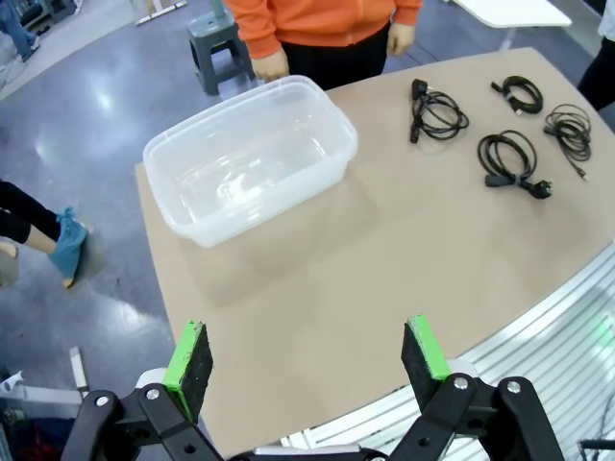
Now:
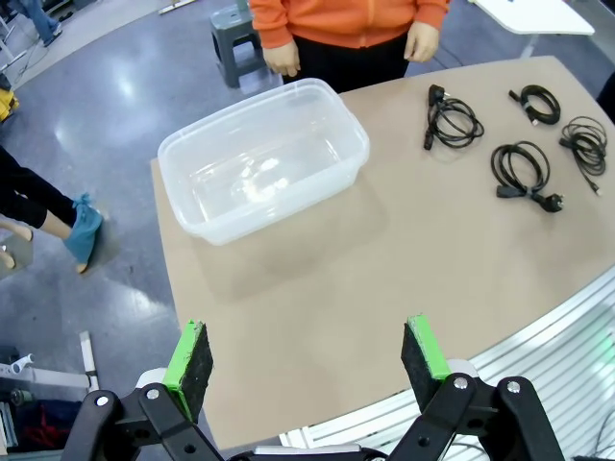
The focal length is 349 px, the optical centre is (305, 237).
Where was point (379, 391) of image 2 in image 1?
[380, 387]
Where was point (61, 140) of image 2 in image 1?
[42, 155]
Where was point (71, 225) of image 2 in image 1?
[56, 239]
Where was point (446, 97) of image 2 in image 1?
[429, 91]
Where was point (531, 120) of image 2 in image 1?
[515, 110]
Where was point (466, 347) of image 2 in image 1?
[465, 337]
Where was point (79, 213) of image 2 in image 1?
[63, 227]
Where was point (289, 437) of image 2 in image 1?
[291, 439]
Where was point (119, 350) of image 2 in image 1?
[110, 364]
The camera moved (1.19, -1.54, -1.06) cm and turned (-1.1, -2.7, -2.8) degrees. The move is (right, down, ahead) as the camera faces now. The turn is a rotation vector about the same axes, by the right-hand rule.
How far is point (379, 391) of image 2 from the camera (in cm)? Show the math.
Match in image 1: (380, 387)
Lens distortion: too large to triangulate
Depth by eye ~ 50.1 cm
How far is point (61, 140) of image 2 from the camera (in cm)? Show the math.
Match in image 1: (42, 155)
Lens distortion: too large to triangulate
Depth by eye ~ 201.9 cm
